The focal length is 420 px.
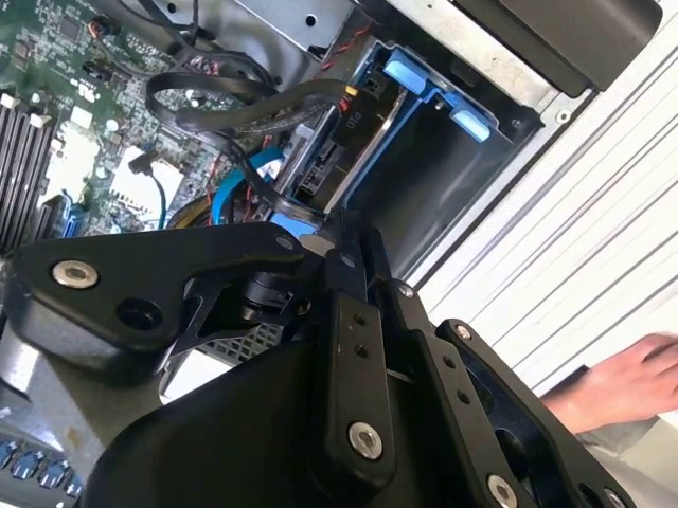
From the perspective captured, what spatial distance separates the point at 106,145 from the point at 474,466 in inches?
13.21

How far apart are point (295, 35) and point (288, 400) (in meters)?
0.185

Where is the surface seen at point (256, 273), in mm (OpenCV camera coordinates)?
(-20, 5, 105)

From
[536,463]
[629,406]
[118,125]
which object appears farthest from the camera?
[629,406]

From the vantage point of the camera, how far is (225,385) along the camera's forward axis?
73 mm

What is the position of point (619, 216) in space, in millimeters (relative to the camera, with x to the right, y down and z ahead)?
(229, -29, 337)

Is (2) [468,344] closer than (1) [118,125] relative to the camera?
Yes

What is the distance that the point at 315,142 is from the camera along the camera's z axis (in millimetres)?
181

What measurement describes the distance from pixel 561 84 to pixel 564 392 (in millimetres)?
586

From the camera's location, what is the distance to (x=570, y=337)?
40.5cm

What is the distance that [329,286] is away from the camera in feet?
0.345

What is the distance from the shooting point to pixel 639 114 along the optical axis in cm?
29.8

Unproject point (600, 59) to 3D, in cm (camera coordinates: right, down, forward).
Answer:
(8.8, -6.4, 13.8)

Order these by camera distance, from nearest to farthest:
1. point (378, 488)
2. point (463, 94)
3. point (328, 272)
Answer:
point (378, 488) < point (328, 272) < point (463, 94)

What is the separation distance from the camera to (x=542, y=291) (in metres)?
0.378

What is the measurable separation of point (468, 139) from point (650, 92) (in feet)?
0.590

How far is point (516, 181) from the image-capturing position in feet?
0.540

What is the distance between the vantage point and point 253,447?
65 mm

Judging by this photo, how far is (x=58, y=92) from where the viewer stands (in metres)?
0.299

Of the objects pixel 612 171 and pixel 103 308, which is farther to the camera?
pixel 612 171

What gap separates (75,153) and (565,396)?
0.664m

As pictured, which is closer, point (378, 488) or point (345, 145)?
point (378, 488)
